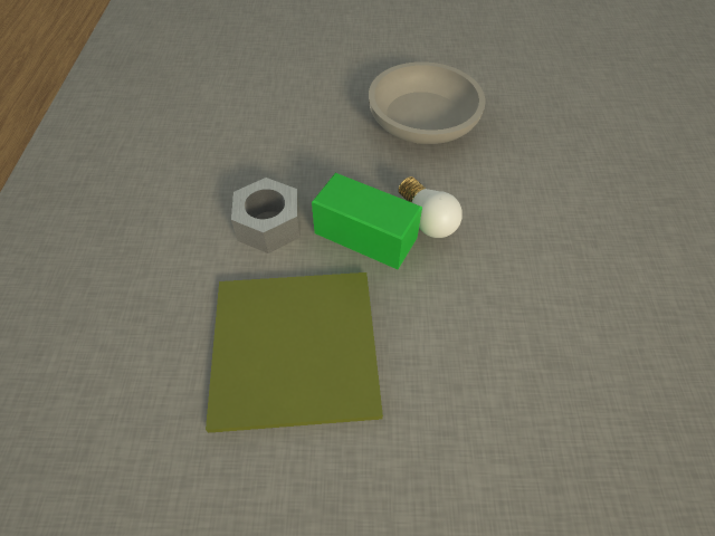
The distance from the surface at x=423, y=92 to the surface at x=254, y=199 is 169 mm.
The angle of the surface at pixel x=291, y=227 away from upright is 1 deg.
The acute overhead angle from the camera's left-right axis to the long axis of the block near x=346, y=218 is 28 deg.
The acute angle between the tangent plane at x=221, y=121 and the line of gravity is 90 deg.
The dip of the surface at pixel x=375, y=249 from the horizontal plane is 90 deg.
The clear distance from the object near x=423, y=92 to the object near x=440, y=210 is 37 mm.
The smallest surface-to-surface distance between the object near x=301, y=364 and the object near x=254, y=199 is 21 mm.
